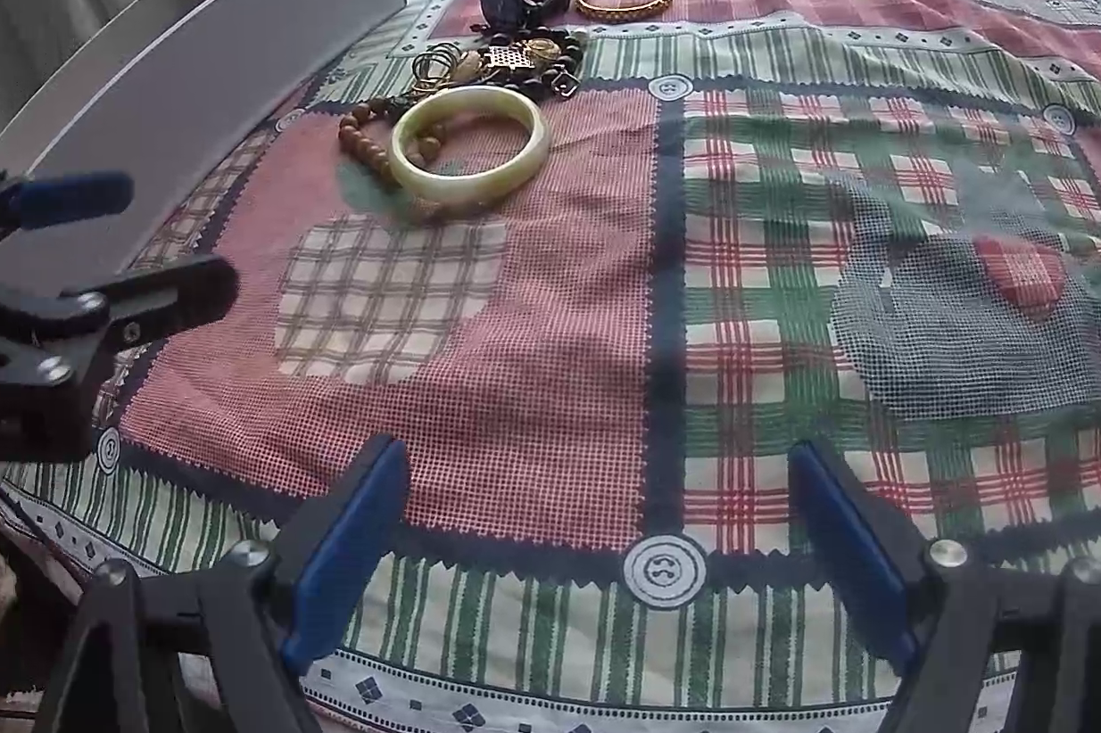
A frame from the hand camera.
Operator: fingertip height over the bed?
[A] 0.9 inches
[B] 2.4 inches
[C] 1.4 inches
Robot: C
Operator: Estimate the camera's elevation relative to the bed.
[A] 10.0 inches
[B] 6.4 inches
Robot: B
